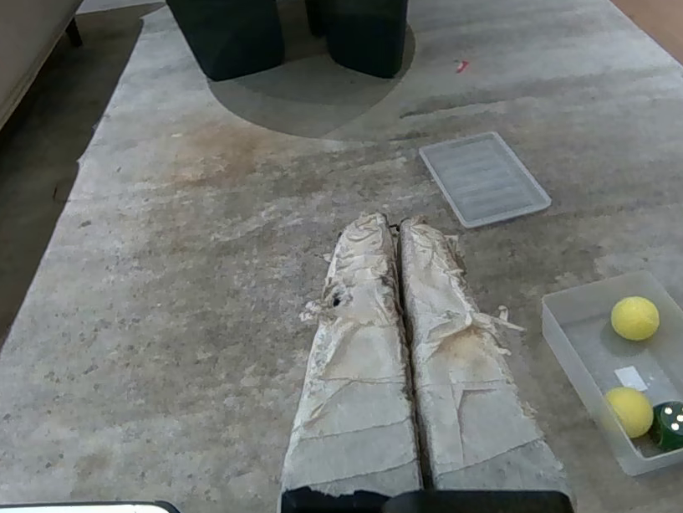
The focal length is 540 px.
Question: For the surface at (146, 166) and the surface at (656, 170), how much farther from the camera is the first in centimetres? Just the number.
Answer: 23.2

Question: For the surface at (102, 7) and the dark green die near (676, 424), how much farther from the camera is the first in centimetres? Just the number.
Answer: 145.9

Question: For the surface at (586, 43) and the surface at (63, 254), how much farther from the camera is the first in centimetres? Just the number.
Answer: 35.6

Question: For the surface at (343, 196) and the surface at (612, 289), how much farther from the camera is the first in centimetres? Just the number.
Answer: 27.6

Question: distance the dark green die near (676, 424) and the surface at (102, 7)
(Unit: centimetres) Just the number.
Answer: 232.7

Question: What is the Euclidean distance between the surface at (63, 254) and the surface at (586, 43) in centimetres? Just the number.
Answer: 143.1

